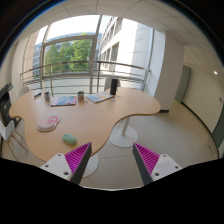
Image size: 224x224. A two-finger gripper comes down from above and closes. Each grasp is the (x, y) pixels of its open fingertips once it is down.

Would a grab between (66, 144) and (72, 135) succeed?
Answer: Yes

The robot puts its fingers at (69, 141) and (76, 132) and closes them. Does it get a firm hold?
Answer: No

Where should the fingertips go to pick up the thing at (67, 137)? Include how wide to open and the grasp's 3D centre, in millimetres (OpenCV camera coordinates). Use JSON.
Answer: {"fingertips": [[64, 144], [73, 135]], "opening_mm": 86, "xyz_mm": [-254, 168, 458]}

